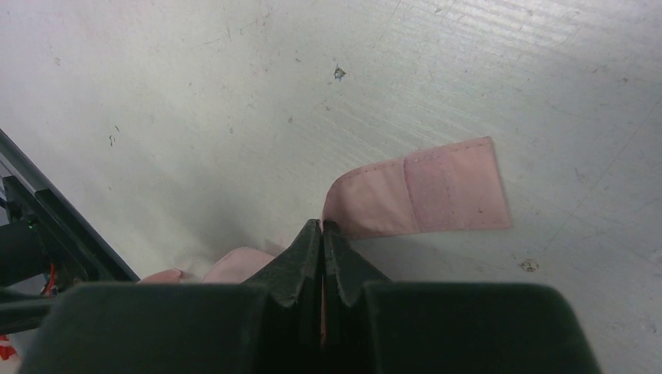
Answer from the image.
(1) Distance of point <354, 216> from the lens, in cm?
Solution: Roughly 14.3 centimetres.
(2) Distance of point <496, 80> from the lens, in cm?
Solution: Roughly 10.1 centimetres.
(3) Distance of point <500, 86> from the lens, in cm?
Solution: Roughly 10.1 centimetres.
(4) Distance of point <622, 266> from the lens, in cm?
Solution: Roughly 9.6 centimetres.
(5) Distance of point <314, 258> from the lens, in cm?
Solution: Roughly 9.9 centimetres.
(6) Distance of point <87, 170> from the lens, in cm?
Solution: Roughly 28.6 centimetres.
